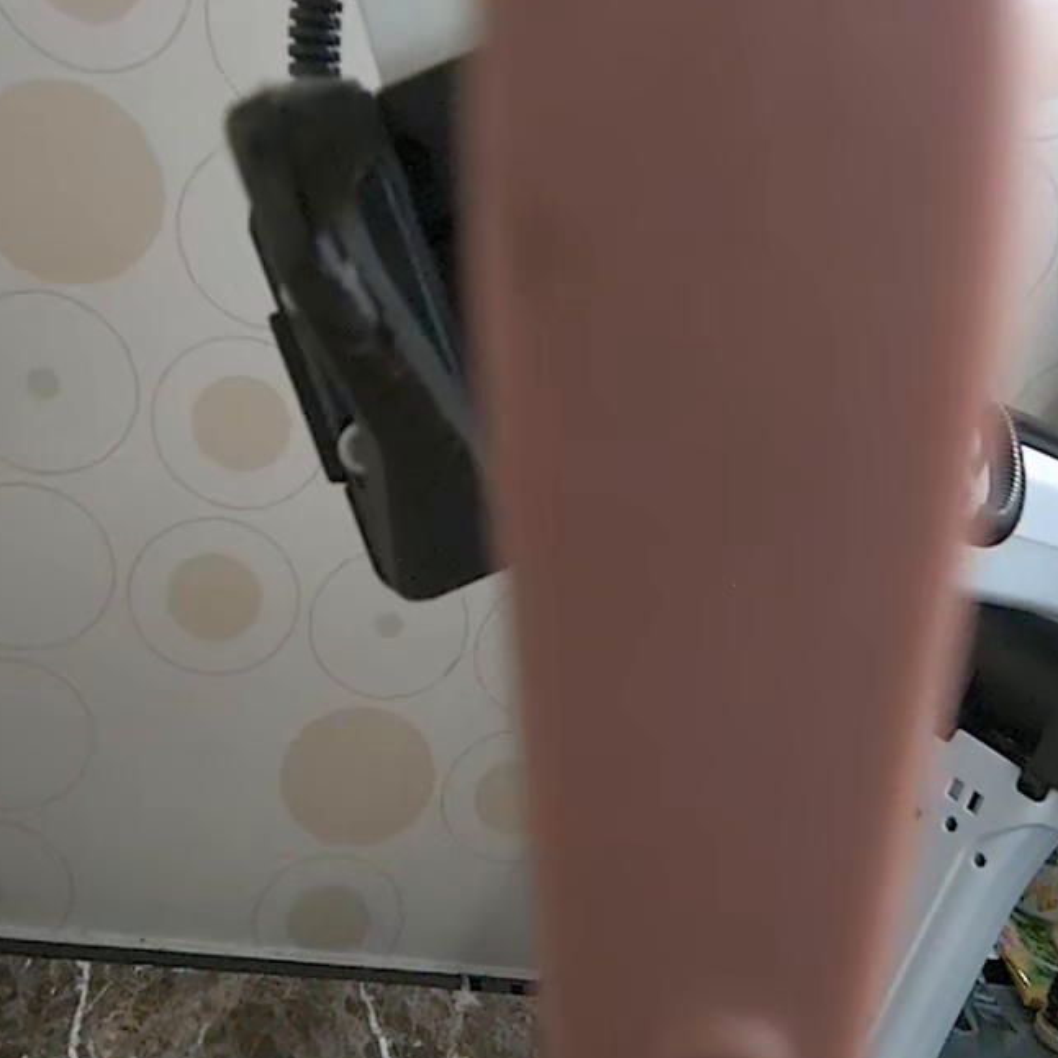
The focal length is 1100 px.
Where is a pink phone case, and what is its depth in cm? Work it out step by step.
Pixel: (773, 647)
Edges: (495, 505), (969, 513)
Span in pixels = sqrt((969 - 495)^2 + (513 - 505)^2) = 474 px
Actual span ≈ 2.2 cm
Depth = focal length * actual span / span in pixels = 1100 * 2.2 / 474 = 5.1 cm
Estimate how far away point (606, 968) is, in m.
0.058
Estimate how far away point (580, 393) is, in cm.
5.1
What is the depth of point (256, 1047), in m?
0.657
